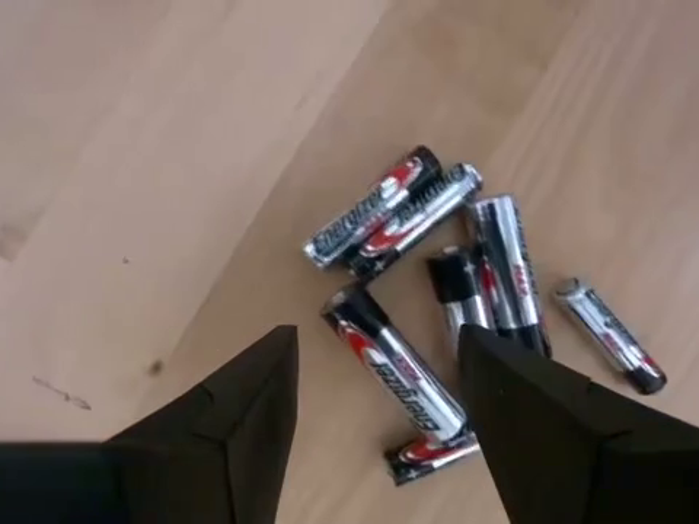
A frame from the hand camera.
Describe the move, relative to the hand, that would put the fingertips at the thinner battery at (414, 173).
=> 1.0 cm to the right, 3.6 cm up and 2.8 cm forward
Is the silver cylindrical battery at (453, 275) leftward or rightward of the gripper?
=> right
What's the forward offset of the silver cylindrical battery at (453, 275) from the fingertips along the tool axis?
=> roughly 2.0 cm
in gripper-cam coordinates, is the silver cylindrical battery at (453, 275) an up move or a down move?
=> up
